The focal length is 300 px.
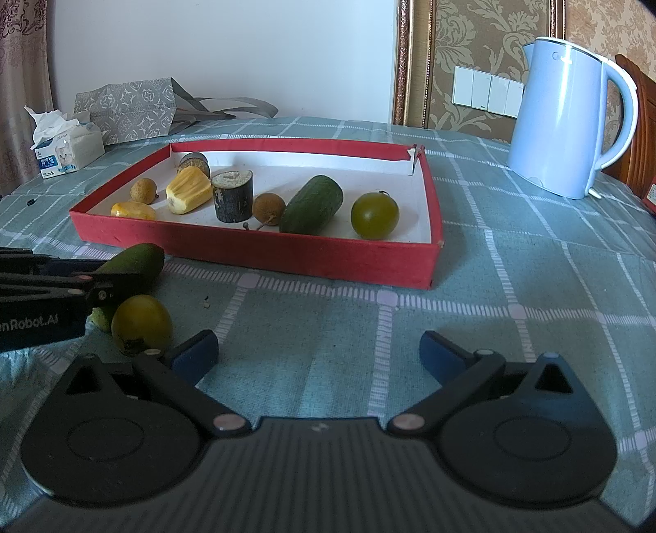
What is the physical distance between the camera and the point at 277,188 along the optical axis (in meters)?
0.297

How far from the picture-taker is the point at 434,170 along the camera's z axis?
1.181ft

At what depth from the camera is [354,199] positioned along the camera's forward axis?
27.9 cm

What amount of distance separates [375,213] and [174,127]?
48.0 centimetres

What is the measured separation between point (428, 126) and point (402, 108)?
0.074 meters

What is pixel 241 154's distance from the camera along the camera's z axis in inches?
13.72

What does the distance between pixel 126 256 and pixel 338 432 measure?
178 millimetres

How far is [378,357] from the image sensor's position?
150 millimetres

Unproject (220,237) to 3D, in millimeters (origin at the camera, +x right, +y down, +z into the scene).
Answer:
(-62, -14, 186)

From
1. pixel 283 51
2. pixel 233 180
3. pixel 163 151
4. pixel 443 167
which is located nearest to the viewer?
pixel 233 180

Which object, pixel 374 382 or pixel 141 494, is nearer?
pixel 141 494

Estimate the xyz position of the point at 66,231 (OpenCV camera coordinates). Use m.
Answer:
(-0.276, -0.031, 0.249)

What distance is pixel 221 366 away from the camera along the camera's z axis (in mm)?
144

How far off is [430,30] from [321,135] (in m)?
0.361

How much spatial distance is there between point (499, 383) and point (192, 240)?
0.191m

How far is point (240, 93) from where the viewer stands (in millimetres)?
727

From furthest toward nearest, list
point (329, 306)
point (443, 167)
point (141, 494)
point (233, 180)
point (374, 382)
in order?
point (443, 167), point (233, 180), point (329, 306), point (374, 382), point (141, 494)

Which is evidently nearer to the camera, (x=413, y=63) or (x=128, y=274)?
(x=128, y=274)

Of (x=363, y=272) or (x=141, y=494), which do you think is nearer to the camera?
(x=141, y=494)

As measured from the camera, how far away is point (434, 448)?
0.048 metres

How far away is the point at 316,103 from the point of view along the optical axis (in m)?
0.717

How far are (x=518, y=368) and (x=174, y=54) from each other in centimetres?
98.7

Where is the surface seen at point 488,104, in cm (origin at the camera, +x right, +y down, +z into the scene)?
(38.4, -35.1, 54.8)
